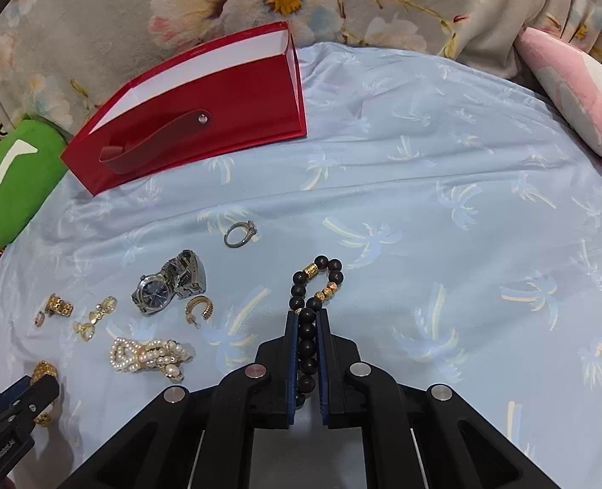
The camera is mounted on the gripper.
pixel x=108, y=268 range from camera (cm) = 18.8
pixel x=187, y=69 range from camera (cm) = 36.8
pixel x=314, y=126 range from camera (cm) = 27.5
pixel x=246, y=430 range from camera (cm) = 5.5
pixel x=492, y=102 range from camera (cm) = 29.8
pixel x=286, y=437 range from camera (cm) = 9.5
